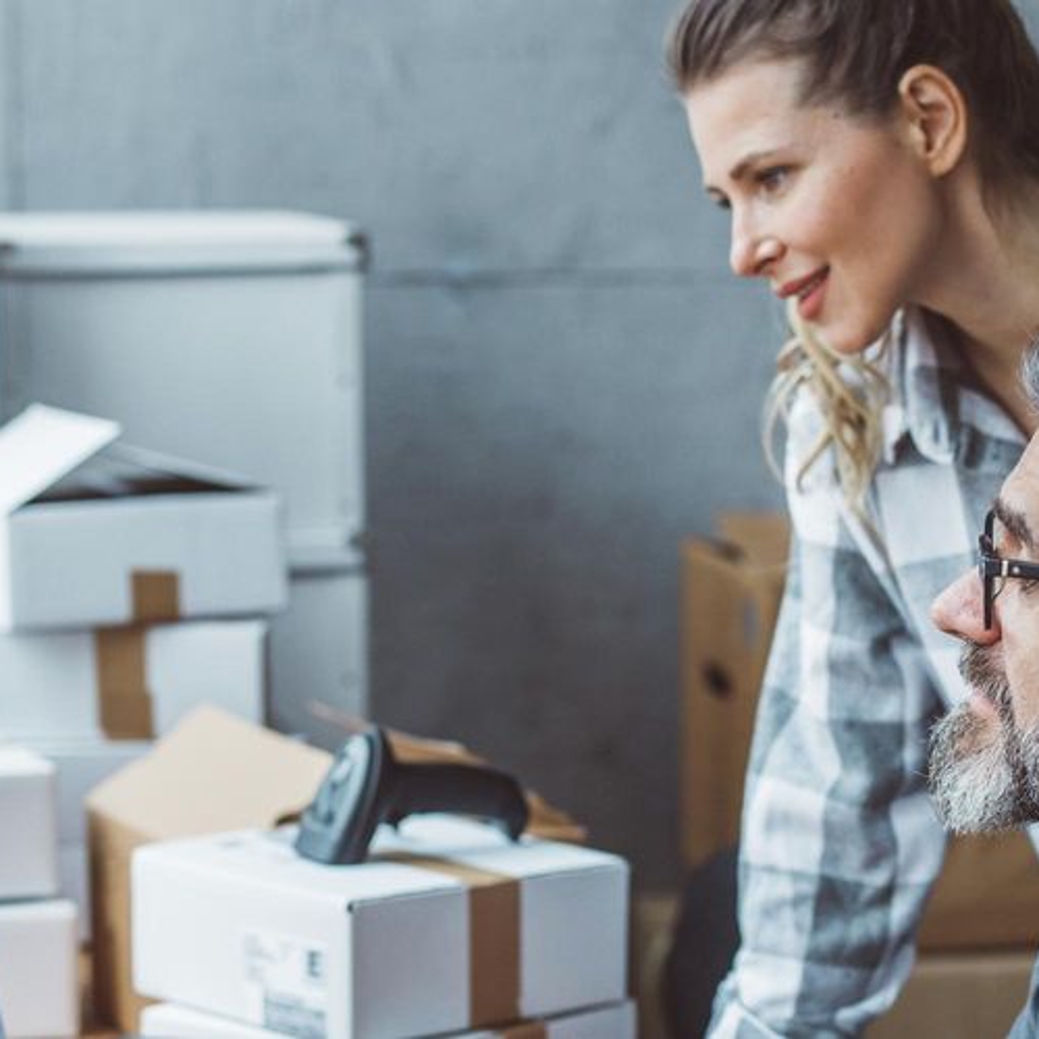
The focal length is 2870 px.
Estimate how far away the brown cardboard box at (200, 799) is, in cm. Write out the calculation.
Endpoints: (305, 742), (91, 1020)
Actual span ~ 28.3 cm
Span in the image = sqrt((305 - 91)**2 + (1020 - 742)**2) = 351 px
Depth = focal length * actual span / span in the image = 2870 * 28.3 / 351 = 231.4 cm
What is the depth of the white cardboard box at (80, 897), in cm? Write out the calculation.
Endpoints: (80, 843), (81, 942)
Actual span ~ 8.3 cm
Span in the image = sqrt((81 - 80)**2 + (942 - 843)**2) = 99 px
Depth = focal length * actual span / span in the image = 2870 * 8.3 / 99 = 240.6 cm
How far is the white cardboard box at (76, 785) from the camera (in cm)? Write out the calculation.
Endpoints: (28, 747), (149, 747)
Actual span ~ 10.7 cm
Span in the image = 149 - 28 = 121 px
Depth = focal length * actual span / span in the image = 2870 * 10.7 / 121 = 253.8 cm
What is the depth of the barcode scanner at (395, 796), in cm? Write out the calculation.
Endpoints: (291, 821), (525, 789)
Actual span ~ 16.7 cm
Span in the image = sqrt((525 - 291)**2 + (821 - 789)**2) = 236 px
Depth = focal length * actual span / span in the image = 2870 * 16.7 / 236 = 203.1 cm
